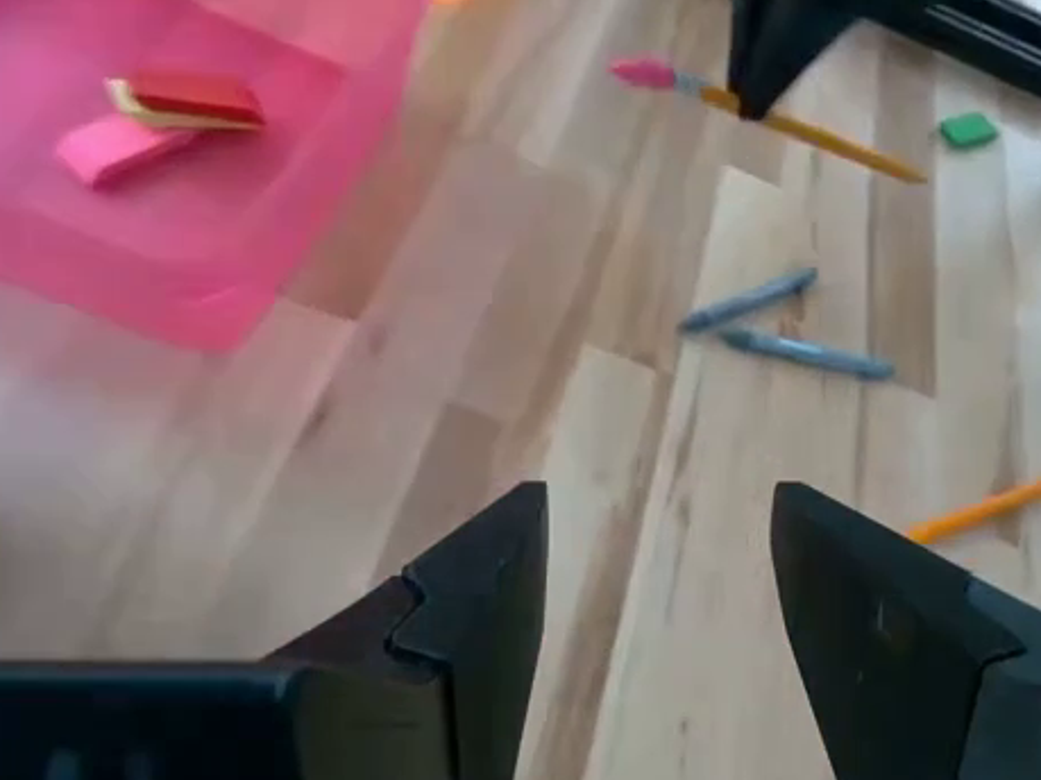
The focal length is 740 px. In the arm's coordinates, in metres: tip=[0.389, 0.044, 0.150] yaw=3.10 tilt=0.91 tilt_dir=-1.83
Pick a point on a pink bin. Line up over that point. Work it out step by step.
Pink bin: pixel (23, 75)
Going straight down, the gripper lands at: (506, 690)
Gap right in the picture ≈ -0.218 m
Gap up in the picture ≈ 0.227 m
Picture right, in the arm's axes = (cos(yaw), sin(yaw)) = (cos(3.10), sin(3.10)) = (-0.999, 0.042)
Picture up, in the arm's axes = (-sin(yaw), cos(yaw)) = (-0.042, -0.999)
Move = gap right × picture right + gap up × picture up = -0.218 × (-0.999, 0.042) + 0.227 × (-0.042, -0.999) = (0.208, -0.236) m
Target = tip + move = (0.389, 0.044) + (0.208, -0.236) = (0.597, -0.192) m
Distance to move = √(0.208² + (-0.236)²) = 0.315 m
Lined up before moving (within 0.02 m)? 0.315 ≥ 0.02, so no
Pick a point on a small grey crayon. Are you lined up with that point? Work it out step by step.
Small grey crayon: pixel (794, 282)
Going straight down, the gripper lands at: (506, 690)
Gap right in the picture ≈ 0.129 m
Gap up in the picture ≈ 0.193 m
Picture right, in the arm's axes = (cos(yaw), sin(yaw)) = (cos(3.10), sin(3.10)) = (-0.999, 0.042)
Picture up, in the arm's axes = (-sin(yaw), cos(yaw)) = (-0.042, -0.999)
Move = gap right × picture right + gap up × picture up = 0.129 × (-0.999, 0.042) + 0.193 × (-0.042, -0.999) = (-0.137, -0.187) m
Target = tip + move = (0.389, 0.044) + (-0.137, -0.187) = (0.252, -0.143) m
Distance to move = √((-0.137)² + (-0.187)²) = 0.232 m
Lined up (within 0.02 m)? 0.232 ≥ 0.02, so no
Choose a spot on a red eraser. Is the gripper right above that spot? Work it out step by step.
Red eraser: pixel (205, 94)
Going straight down, the gripper lands at: (506, 690)
Gap right in the picture ≈ -0.142 m
Gap up in the picture ≈ 0.217 m
Picture right, in the arm's axes = (cos(yaw), sin(yaw)) = (cos(3.10), sin(3.10)) = (-0.999, 0.042)
Picture up, in the arm's axes = (-sin(yaw), cos(yaw)) = (-0.042, -0.999)
Move = gap right × picture right + gap up × picture up = -0.142 × (-0.999, 0.042) + 0.217 × (-0.042, -0.999) = (0.133, -0.223) m
Target = tip + move = (0.389, 0.044) + (0.133, -0.223) = (0.522, -0.179) m
Distance to move = √(0.133² + (-0.223)²) = 0.260 m
Lined up (within 0.02 m)? 0.260 ≥ 0.02, so no
